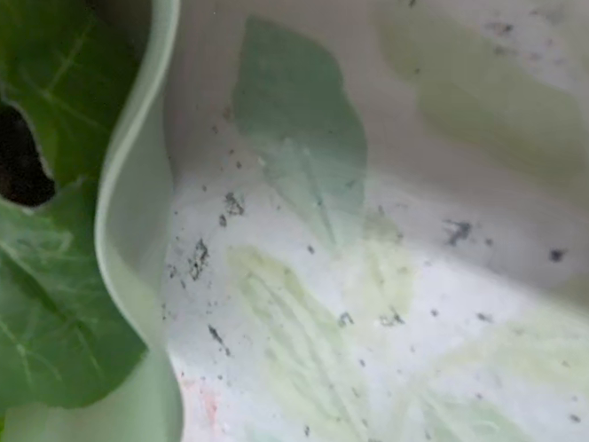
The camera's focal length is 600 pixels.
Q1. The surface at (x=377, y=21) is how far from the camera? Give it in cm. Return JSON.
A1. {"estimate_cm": 12.4}

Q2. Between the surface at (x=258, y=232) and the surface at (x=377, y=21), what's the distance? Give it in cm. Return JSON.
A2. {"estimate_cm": 5.7}

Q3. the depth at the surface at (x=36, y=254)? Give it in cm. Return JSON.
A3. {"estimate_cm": 8.6}

